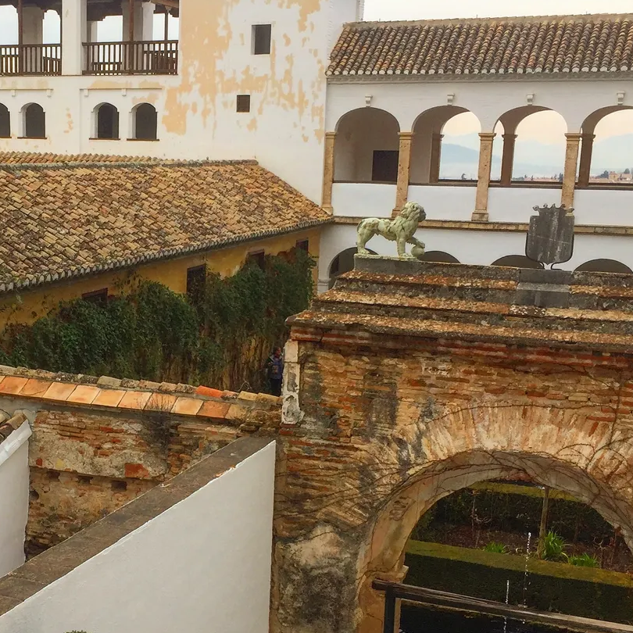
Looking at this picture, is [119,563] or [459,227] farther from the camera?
[459,227]

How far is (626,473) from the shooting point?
6.42 meters

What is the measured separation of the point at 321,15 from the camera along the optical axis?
2314 cm

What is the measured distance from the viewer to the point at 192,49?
24.5m

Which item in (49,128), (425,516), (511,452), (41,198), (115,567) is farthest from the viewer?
(49,128)

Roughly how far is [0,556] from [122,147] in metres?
19.7

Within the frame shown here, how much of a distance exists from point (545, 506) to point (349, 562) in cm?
838

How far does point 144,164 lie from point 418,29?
28.4 feet

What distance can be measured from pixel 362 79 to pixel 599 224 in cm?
654

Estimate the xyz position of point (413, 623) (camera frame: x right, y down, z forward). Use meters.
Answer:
(1.32, 4.18, 12.60)

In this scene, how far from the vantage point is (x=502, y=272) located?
24.8ft

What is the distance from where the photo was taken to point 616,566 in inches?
589

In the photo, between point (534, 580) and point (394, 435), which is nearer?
point (394, 435)

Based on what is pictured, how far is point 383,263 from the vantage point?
7.78 meters

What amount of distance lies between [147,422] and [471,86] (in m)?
16.8

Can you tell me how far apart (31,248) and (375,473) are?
236 inches

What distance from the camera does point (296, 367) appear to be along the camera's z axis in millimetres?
7004

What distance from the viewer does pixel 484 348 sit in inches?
258

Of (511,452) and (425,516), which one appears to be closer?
(511,452)

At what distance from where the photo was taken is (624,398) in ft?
20.9

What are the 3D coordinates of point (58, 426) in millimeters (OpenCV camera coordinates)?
(-2065, 878, 7425)

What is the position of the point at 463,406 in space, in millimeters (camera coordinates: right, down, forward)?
(1039, 643, 6672)

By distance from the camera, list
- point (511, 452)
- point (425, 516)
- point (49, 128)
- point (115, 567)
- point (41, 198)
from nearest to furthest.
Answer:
1. point (115, 567)
2. point (511, 452)
3. point (41, 198)
4. point (425, 516)
5. point (49, 128)
